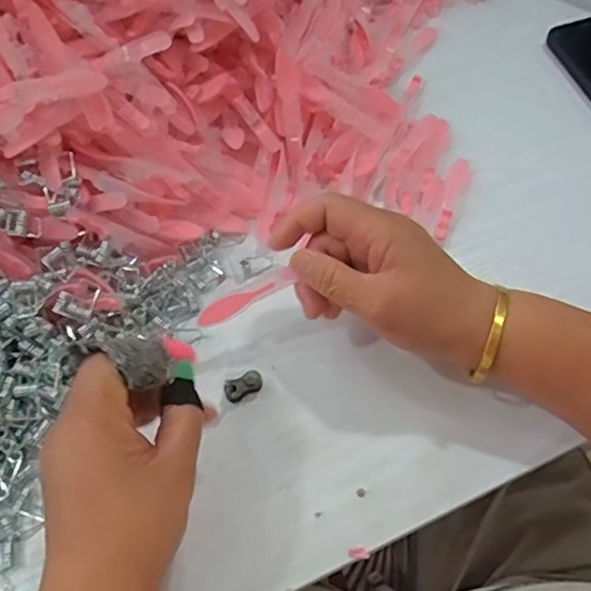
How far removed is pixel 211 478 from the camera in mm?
338

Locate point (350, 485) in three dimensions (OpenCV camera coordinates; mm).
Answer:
(31, 107, 334)

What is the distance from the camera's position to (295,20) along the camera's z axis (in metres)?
0.456

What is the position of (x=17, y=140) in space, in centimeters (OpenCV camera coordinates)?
(-16.4, -9.2, 35.2)

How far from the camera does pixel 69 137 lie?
15.22 inches

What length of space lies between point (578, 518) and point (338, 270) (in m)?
0.287

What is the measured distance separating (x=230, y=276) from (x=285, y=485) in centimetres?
14.3

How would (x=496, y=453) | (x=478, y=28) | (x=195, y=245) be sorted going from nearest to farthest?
(x=496, y=453)
(x=195, y=245)
(x=478, y=28)

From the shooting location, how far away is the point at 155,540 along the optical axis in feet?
0.841

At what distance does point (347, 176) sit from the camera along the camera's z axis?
1.397 ft

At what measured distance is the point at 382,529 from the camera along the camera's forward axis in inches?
12.71

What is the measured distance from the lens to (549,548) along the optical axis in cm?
43.0

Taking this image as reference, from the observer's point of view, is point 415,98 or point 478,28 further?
point 478,28

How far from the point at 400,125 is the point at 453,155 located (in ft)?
0.150

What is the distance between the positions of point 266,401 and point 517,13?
410 millimetres

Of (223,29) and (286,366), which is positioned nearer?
(286,366)

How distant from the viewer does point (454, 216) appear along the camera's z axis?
41.4 cm

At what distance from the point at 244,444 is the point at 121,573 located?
0.364 ft

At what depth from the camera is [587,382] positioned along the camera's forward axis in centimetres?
30.3

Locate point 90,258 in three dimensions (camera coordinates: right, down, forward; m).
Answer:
(-0.130, -0.023, 0.378)

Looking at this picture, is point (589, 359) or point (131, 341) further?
point (589, 359)

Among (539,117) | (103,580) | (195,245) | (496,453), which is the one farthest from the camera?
(539,117)

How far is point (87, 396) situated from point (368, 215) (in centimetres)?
16.6
